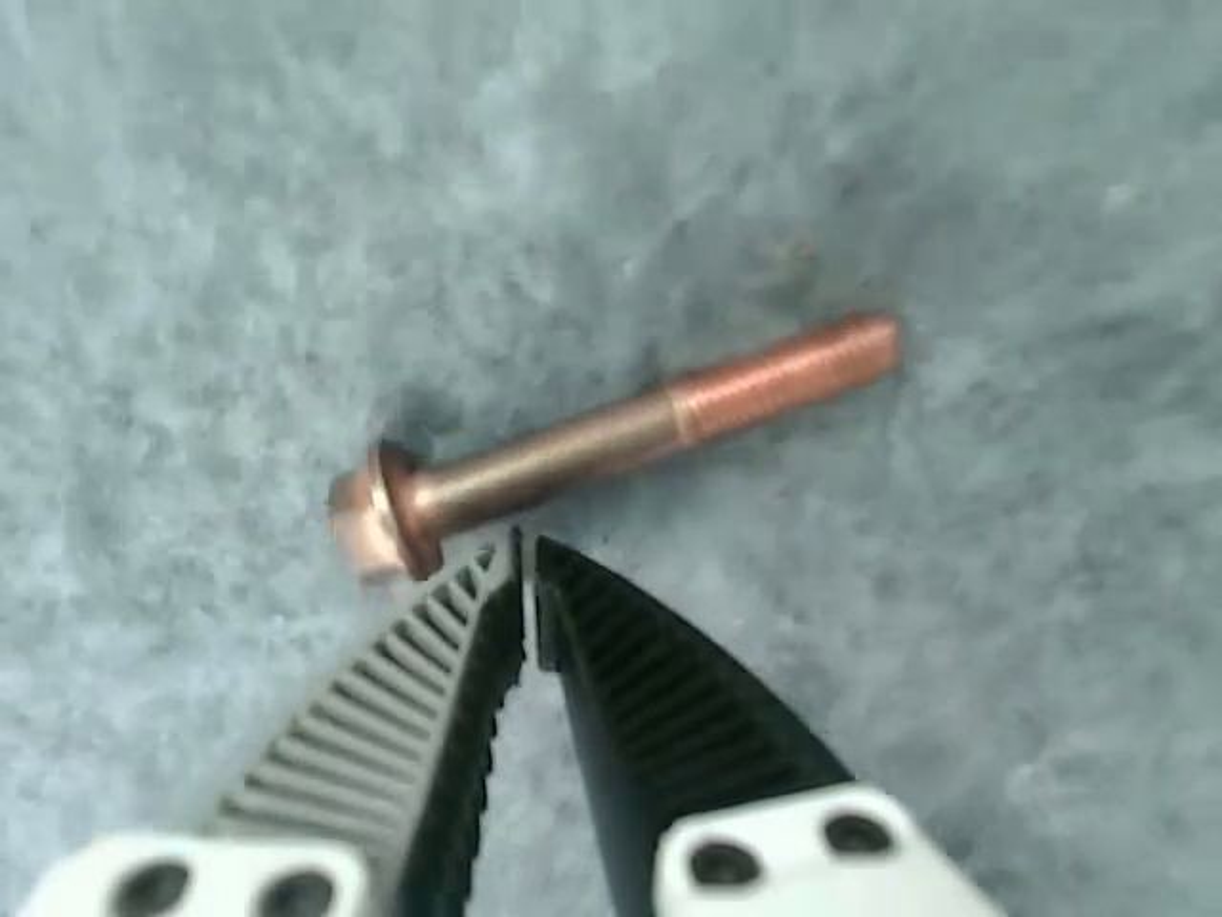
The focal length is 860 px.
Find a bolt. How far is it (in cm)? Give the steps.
Position in the image: (613, 444)
Edge pixels: (339, 538), (802, 335)
Size in pixels = √((802 − 339)² + (538 − 335)²) = 506 px
Actual size ≈ 7.1 cm
Depth = focal length × actual size / size in pixels = 860 × 7.1 / 506 = 12.1 cm
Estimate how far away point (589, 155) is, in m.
0.11
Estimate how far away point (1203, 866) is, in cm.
15.3
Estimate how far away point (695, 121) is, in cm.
10.9
